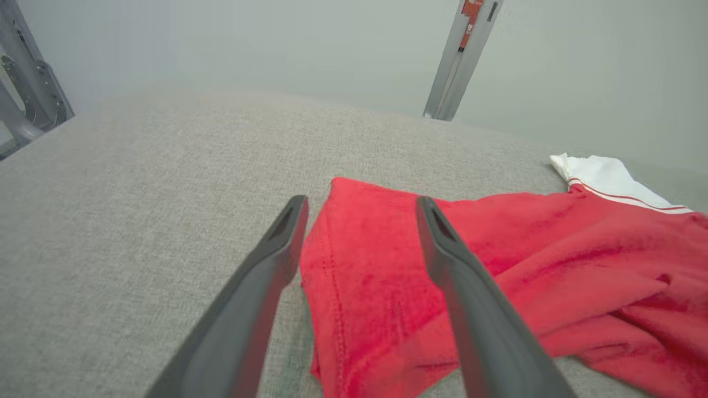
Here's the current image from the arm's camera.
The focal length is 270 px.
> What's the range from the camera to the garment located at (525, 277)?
Measured from the camera, the garment located at (525, 277) is 16.6 centimetres away.
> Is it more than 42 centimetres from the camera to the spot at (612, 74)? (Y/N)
Y
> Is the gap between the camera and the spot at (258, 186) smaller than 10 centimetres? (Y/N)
N
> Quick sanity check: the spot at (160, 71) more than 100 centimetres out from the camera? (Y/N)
N
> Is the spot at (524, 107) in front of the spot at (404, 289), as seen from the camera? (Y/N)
N
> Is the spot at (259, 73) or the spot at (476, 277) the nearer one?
Depth-wise, of the spot at (259, 73) and the spot at (476, 277), the nearer is the spot at (476, 277).
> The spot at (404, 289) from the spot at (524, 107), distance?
The real-world distance between the spot at (404, 289) and the spot at (524, 107) is approximately 68.8 centimetres.
